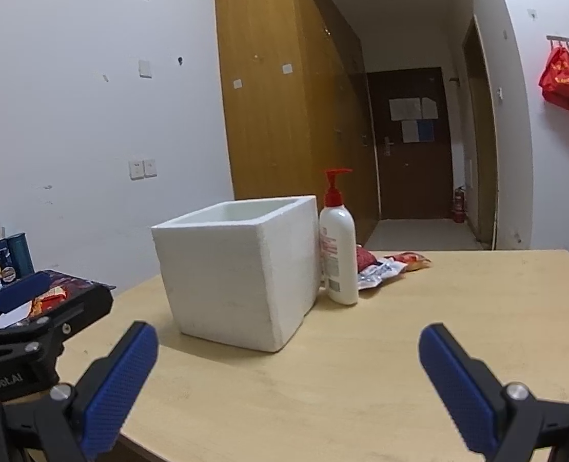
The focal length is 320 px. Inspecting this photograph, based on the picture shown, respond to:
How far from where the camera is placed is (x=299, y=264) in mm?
417

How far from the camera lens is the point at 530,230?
1.326 metres

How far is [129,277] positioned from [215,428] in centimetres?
126.5

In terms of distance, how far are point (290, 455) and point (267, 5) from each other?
2.224 meters

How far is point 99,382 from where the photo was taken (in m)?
0.069

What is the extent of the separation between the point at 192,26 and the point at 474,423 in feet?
7.142

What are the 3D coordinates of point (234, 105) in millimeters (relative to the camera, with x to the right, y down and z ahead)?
(-335, -835, 1957)

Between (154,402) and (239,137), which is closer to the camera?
(154,402)

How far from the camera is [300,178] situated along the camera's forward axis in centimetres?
190.2

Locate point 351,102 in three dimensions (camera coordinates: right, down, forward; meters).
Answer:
(0.663, -1.273, 2.892)

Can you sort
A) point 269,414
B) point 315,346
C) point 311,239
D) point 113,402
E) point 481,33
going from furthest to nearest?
point 481,33, point 311,239, point 315,346, point 269,414, point 113,402

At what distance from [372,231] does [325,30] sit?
231.5 centimetres

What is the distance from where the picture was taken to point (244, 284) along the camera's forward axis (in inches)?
13.61

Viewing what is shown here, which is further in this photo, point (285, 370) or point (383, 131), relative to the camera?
point (383, 131)

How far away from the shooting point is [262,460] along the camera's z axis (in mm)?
204

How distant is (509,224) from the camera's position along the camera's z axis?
1.732m

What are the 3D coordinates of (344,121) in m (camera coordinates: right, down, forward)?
(0.513, -0.946, 2.577)

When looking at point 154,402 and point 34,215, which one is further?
point 34,215

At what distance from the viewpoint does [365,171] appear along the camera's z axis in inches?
131.62

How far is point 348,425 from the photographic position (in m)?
0.233

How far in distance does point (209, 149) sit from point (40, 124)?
1099 millimetres

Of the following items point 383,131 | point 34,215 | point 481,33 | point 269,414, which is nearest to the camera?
point 269,414

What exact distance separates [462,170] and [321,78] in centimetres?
262.8
